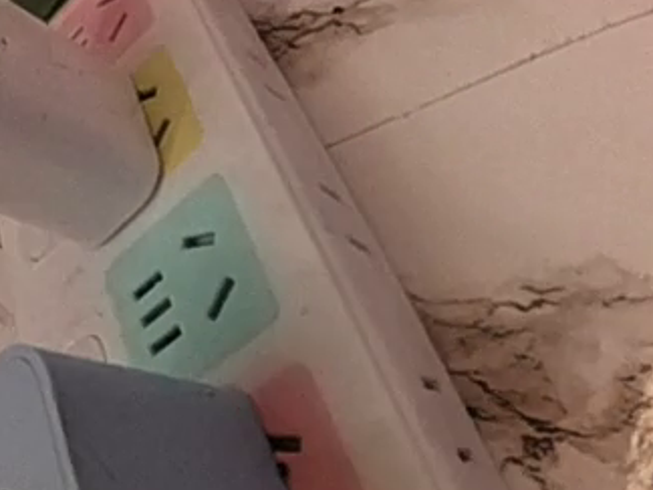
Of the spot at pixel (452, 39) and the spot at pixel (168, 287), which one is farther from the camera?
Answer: The spot at pixel (452, 39)
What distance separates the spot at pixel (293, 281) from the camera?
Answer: 11.1 cm
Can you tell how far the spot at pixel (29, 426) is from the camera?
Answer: 7.4 cm
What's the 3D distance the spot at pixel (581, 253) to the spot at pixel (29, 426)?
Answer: 9.4 cm
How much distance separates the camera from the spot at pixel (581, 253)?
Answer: 12.0 cm
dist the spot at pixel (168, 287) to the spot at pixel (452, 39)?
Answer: 8.1 cm
